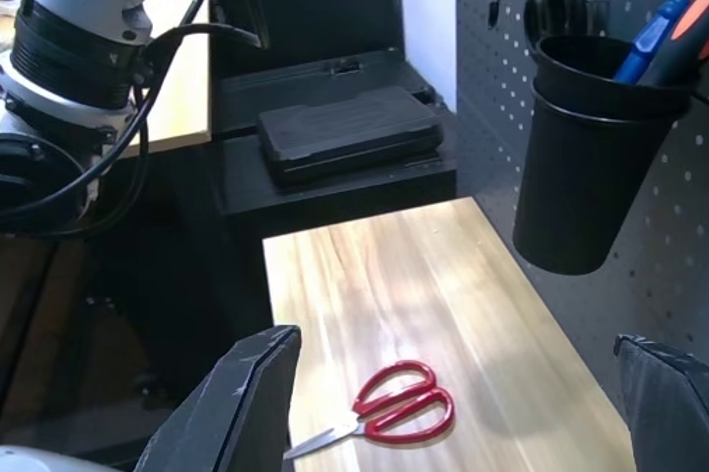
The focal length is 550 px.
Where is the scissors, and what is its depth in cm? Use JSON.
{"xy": [367, 423], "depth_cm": 50.3}
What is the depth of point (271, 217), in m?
1.001
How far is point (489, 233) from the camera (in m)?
0.717
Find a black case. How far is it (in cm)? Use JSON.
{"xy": [383, 126], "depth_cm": 107.9}
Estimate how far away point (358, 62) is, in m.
1.540
